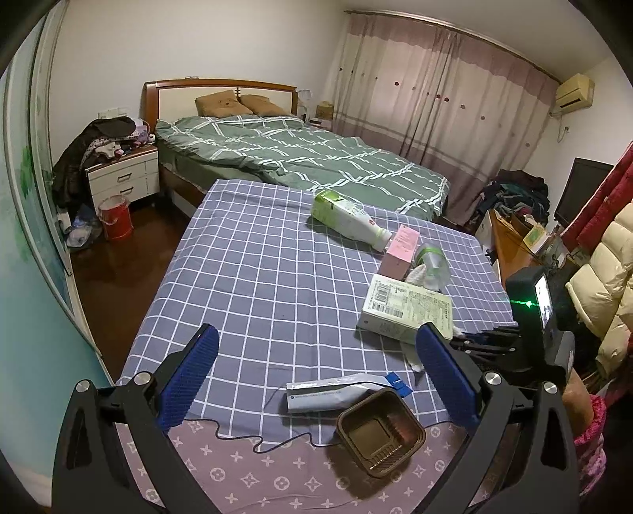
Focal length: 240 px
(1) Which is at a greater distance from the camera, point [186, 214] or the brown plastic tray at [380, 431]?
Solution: point [186, 214]
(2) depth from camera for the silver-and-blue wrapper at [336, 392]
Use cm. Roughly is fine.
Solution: roughly 19 centimeters
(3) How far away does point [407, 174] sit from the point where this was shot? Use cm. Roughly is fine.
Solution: roughly 165 centimeters
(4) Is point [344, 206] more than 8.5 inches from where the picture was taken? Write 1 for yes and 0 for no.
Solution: 1
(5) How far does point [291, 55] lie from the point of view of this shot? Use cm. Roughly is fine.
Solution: roughly 214 centimeters
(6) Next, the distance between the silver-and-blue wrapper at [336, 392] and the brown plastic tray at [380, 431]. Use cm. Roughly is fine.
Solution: roughly 6 centimeters
